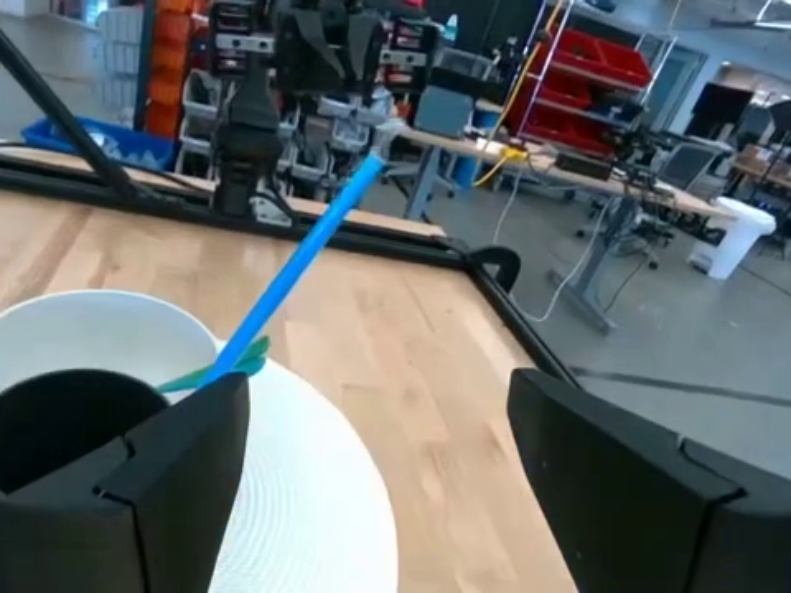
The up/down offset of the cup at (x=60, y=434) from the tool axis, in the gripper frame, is 8.6 cm down.
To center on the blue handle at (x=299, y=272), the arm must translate left.
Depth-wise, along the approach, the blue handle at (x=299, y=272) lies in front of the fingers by 8.5 cm.
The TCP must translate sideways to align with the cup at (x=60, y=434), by 13.1 cm to the left.
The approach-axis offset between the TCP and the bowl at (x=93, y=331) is 25.8 cm.
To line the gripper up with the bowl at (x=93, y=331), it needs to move 18.1 cm to the left.
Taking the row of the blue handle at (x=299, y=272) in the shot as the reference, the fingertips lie below it.
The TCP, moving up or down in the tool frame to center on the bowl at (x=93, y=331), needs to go 10.3 cm down.
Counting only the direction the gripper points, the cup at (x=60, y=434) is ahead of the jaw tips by 10.6 cm.
